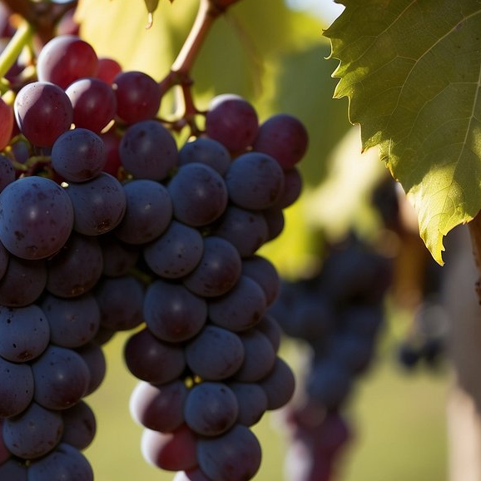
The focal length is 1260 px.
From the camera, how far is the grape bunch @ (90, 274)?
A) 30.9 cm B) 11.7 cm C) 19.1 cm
A
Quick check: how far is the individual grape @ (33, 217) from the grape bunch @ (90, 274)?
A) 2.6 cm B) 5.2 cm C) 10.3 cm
A
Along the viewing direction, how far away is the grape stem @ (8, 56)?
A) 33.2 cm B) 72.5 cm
A
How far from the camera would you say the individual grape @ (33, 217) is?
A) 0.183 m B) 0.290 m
B
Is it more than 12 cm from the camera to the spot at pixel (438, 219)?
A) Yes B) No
A
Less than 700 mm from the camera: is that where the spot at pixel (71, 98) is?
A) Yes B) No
A
